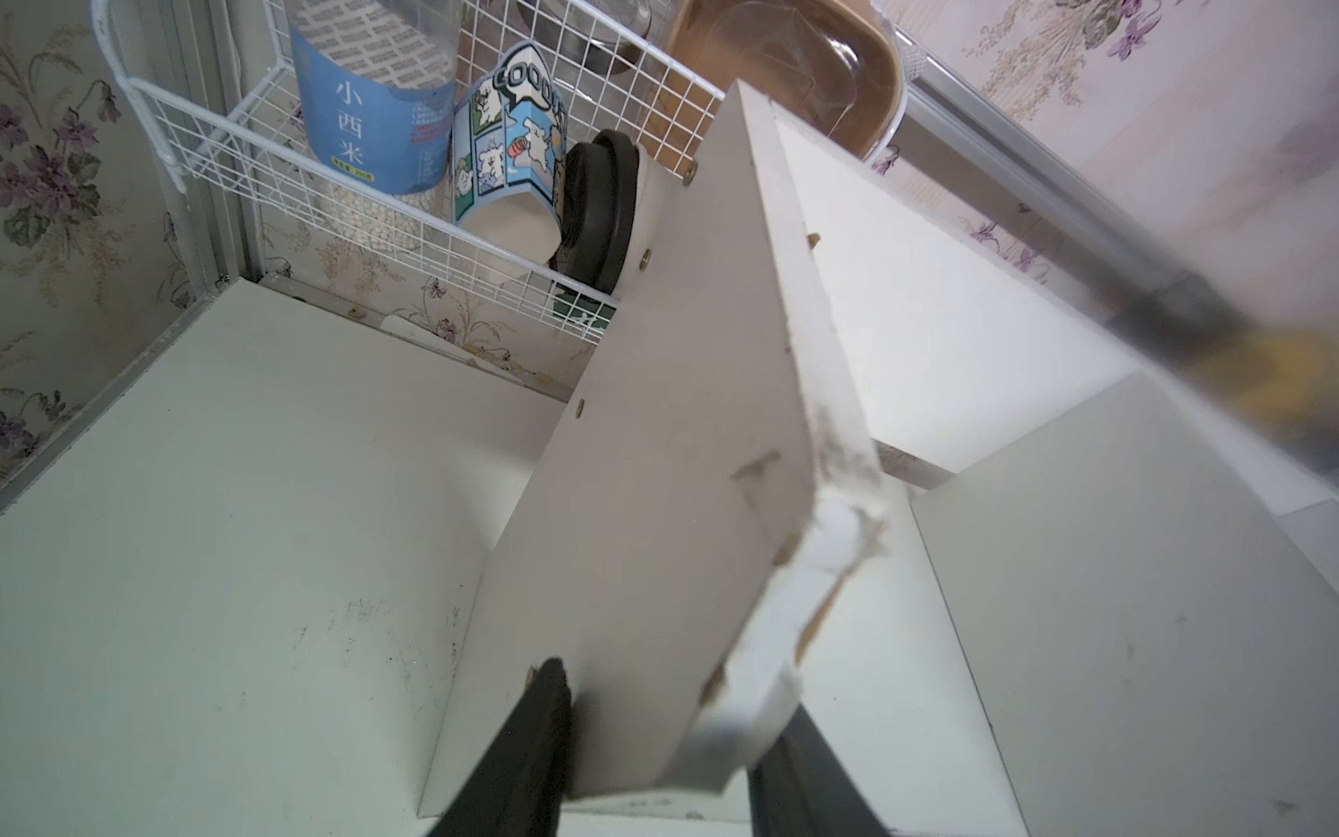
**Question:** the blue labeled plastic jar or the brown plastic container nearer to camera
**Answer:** In the depth comparison of the blue labeled plastic jar and the brown plastic container, the closer one is the blue labeled plastic jar.

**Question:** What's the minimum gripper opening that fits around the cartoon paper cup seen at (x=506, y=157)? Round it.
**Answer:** The cartoon paper cup seen at (x=506, y=157) is roughly 5 centimeters across.

